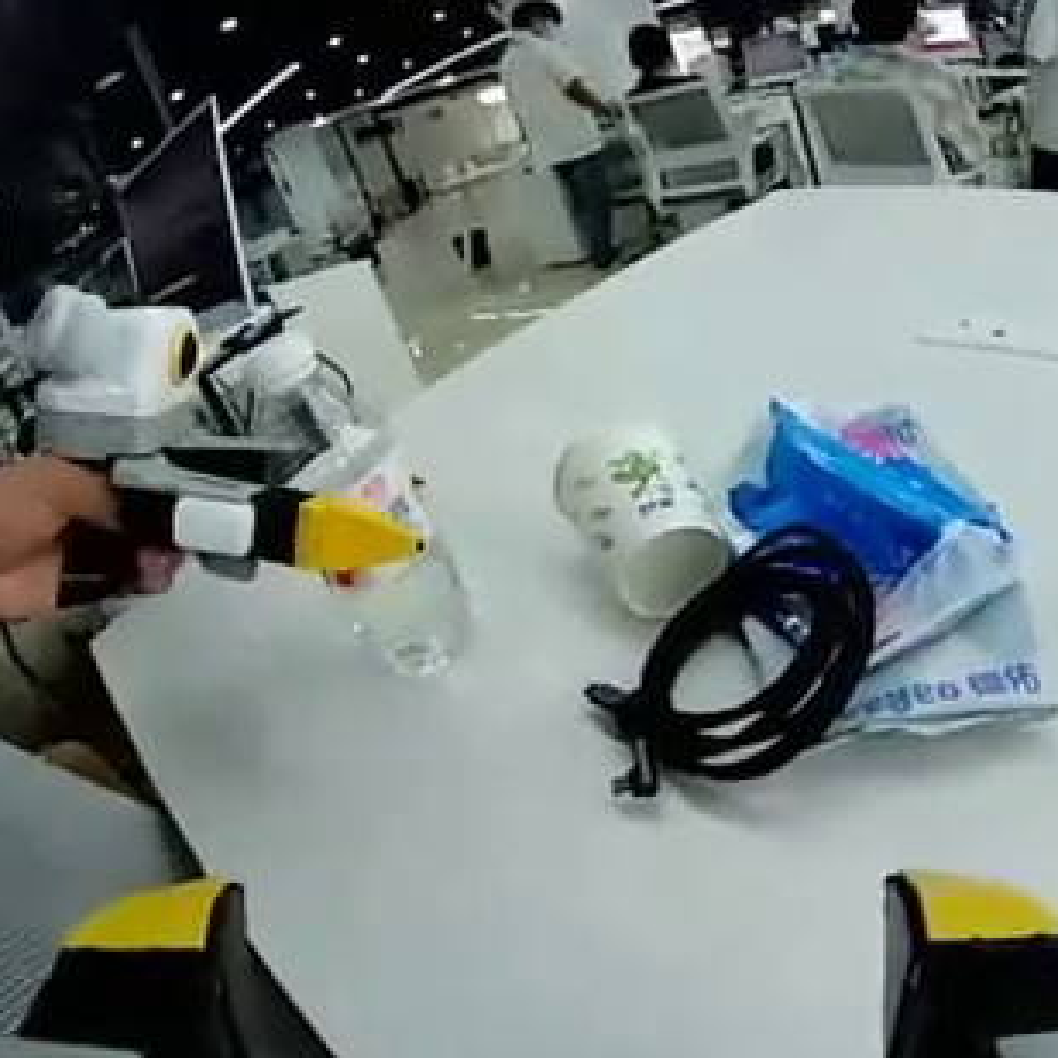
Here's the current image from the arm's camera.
To correct an aim that landed on the paper cup when the blue packet near (867, 537) was the target, which way in the image should it move, left or right?
right
If the arm must stay on the far side of the paper cup from the blue packet near (867, 537), which side of the paper cup should it be on, left or right?
left
